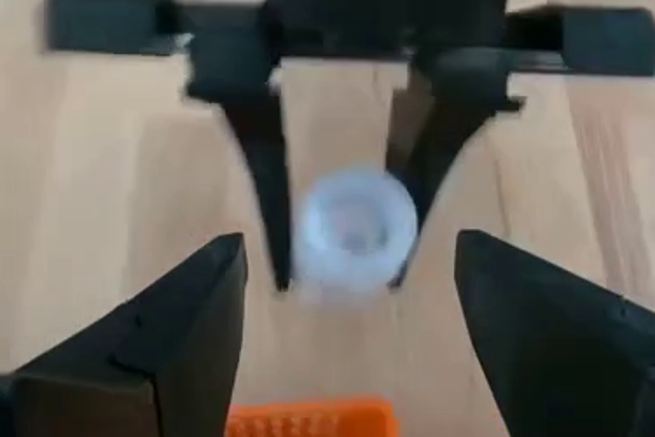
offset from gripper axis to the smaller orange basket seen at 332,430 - right 1 millimeter / down 109 millimeters
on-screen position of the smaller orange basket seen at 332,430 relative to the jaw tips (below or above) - below
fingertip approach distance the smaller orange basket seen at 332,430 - 61 millimeters
